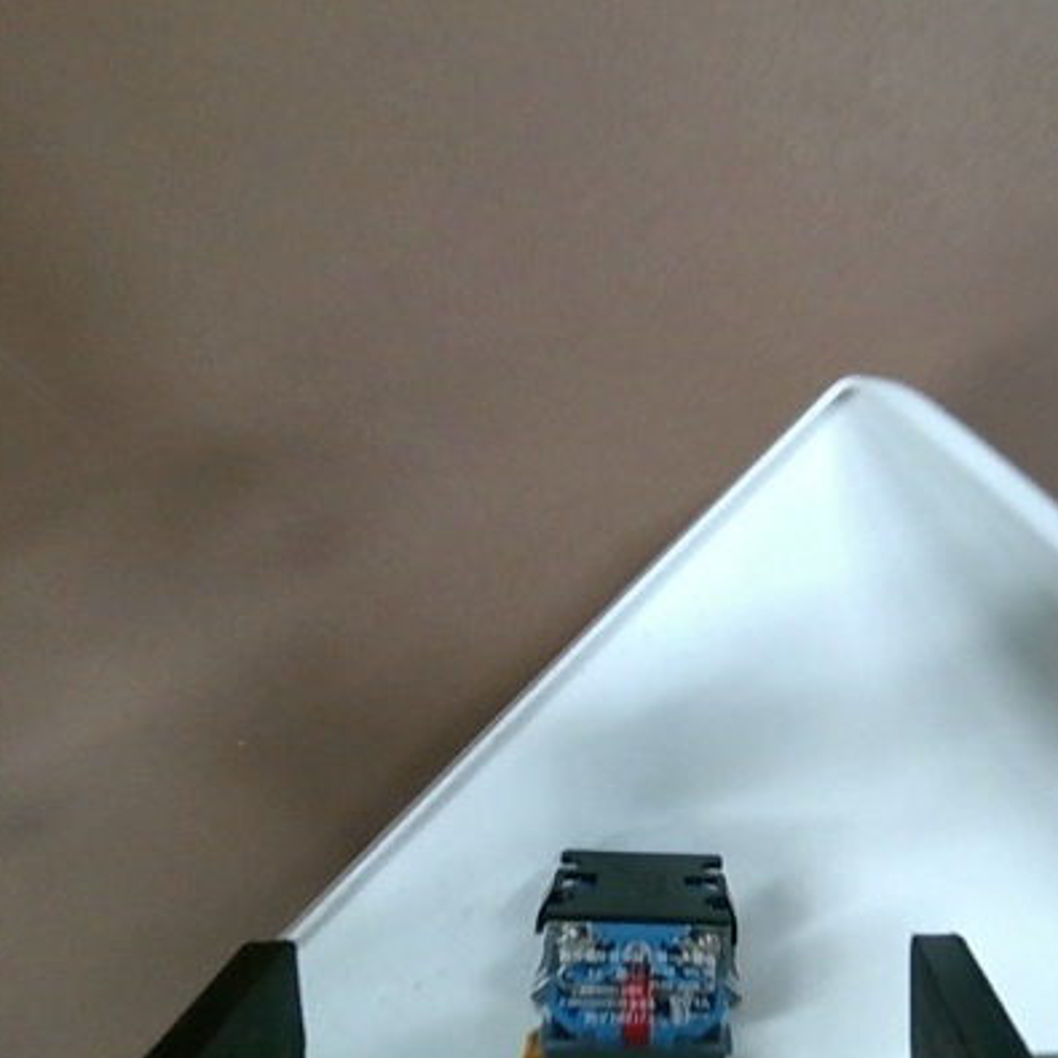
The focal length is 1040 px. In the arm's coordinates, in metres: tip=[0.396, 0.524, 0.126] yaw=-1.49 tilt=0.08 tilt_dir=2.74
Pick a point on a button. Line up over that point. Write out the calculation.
Button: at (633, 1003)
Going straight down, the gripper lands at: (618, 873)
Error right in the image ≈ 0.004 m
Error up in the image ≈ -0.018 m
Image right, in the arm's axes = (cos(yaw), sin(yaw)) = (cos(-1.49), sin(-1.49)) = (0.081, -0.997)
Image up, in the arm's axes = (-sin(yaw), cos(yaw)) = (0.997, 0.081)
Move = error right × image right + error up × image up = 0.004 × (0.081, -0.997) + (-0.018) × (0.997, 0.081) = (-0.018, -0.005) m
Goal = tip + move = (0.396, 0.524) + (-0.018, -0.005) = (0.378, 0.519) m
Distance to move = √((-0.018)² + (-0.005)²) = 0.019 m
Lined up before the move (within 0.02 m)? 0.019 < 0.02, so yes
